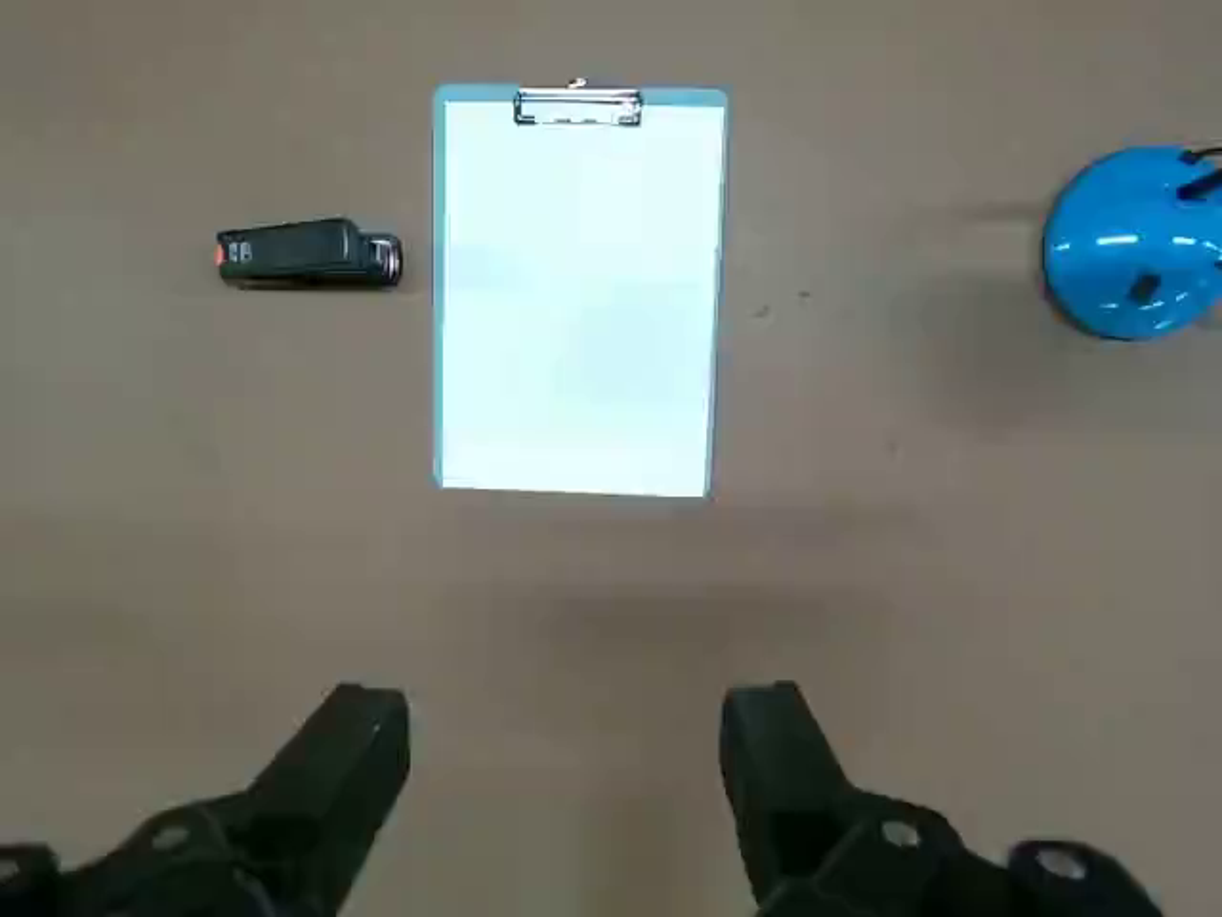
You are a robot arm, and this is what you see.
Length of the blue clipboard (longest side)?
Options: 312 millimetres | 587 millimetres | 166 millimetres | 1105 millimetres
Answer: 312 millimetres
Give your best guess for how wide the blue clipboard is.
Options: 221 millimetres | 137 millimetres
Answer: 221 millimetres
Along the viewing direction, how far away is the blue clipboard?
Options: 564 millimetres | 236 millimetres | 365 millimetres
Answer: 564 millimetres
